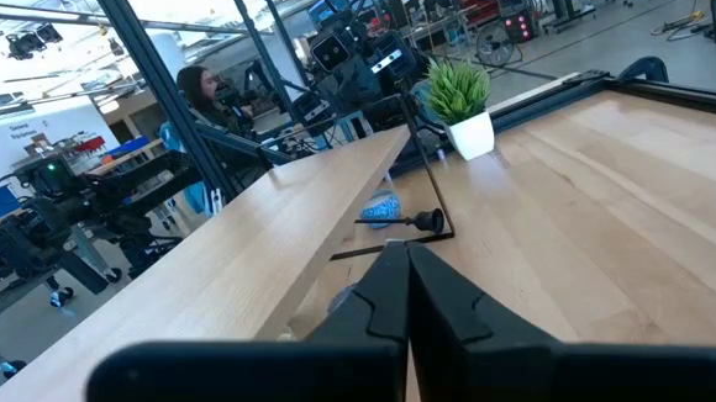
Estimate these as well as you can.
Q1. From where this photo was taken, how far away is the spot at (674, 25)?
A1. 3.614 m

Q2. From the spot at (442, 111), how far is the spot at (674, 25)?
A2. 4.400 m

Q3. I'd like the distance from the camera to the spot at (503, 284).
A3. 0.364 m

Q4. For this image, determine the depth of the spot at (490, 260).
A4. 0.404 m

Q5. Please give distance of the spot at (491, 202) from the spot at (345, 270).
A5. 0.206 m

Q6. What depth does the camera see the spot at (491, 202) at?
A6. 0.506 m

